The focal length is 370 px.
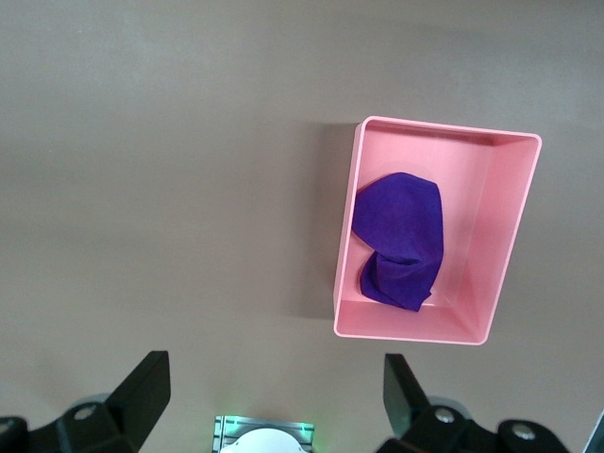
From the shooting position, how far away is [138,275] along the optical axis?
24.29 inches

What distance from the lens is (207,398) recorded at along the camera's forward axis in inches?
27.38

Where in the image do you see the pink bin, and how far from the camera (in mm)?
(345, 245), 510 mm

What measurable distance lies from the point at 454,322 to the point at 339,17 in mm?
510

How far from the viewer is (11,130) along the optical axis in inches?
21.39

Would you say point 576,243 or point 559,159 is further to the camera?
point 576,243

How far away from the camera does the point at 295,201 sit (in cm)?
58.9

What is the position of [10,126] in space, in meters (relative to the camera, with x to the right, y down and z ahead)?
(-0.439, -0.151, 0.542)

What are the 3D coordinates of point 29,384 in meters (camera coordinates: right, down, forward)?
(-0.511, 0.291, 0.673)

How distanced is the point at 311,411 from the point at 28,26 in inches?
30.74

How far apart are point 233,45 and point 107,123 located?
0.728 ft

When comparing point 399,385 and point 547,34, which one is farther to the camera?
point 547,34

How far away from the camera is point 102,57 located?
51.9cm

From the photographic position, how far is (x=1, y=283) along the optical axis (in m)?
0.613

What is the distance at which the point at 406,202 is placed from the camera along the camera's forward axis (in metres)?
0.578

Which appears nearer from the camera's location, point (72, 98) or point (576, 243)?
point (72, 98)

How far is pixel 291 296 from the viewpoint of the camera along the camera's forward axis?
63.9cm

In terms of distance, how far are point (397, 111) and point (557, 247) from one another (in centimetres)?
37.2
